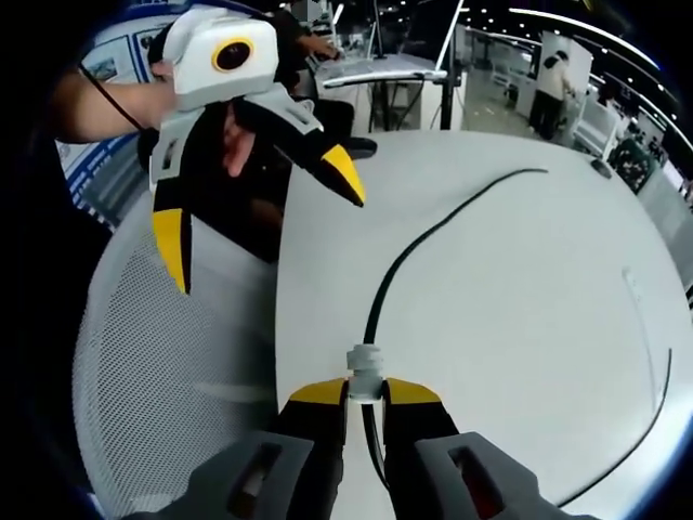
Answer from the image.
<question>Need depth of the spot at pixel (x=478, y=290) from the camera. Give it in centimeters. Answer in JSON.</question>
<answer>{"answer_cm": 22.8}</answer>
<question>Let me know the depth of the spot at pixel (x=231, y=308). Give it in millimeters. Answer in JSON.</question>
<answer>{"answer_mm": 249}</answer>
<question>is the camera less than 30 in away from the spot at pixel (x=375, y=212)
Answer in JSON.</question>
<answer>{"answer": true}</answer>
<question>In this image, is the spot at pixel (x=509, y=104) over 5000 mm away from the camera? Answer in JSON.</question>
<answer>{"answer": false}</answer>
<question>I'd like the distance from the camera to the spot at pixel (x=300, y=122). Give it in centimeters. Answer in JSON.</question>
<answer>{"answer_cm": 14.3}</answer>
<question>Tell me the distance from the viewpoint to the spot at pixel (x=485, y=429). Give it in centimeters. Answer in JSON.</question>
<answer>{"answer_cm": 14.9}</answer>
